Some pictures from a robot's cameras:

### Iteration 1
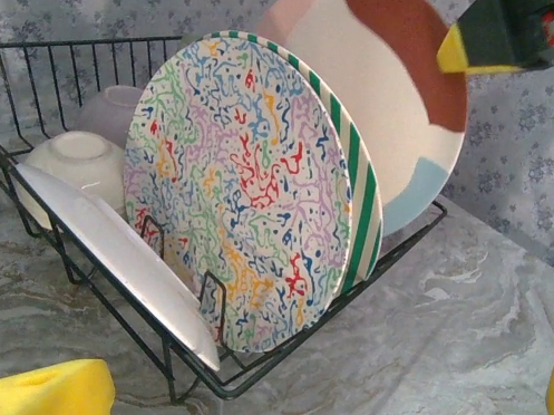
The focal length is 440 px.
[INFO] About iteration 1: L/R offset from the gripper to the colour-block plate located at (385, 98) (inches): right 2.0

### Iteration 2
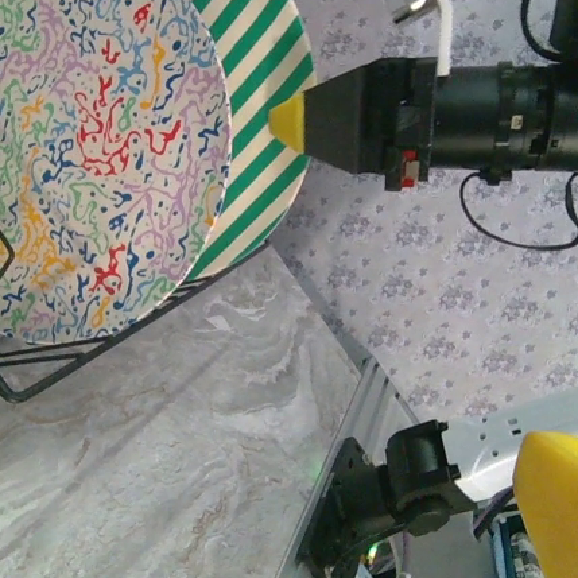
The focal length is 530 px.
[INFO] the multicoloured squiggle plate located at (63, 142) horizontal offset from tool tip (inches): left 4.6
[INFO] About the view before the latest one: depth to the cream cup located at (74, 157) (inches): 15.8

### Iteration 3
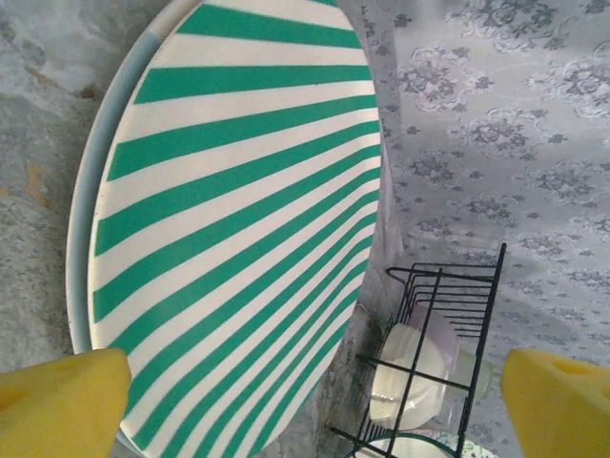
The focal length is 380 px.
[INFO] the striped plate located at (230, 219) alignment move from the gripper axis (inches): left 1.4 and up 0.2
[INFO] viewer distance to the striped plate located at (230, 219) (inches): 6.4
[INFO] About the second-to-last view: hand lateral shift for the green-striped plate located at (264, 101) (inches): right 0.3
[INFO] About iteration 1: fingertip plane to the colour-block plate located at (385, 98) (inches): 13.2
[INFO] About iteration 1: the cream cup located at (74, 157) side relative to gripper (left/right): left
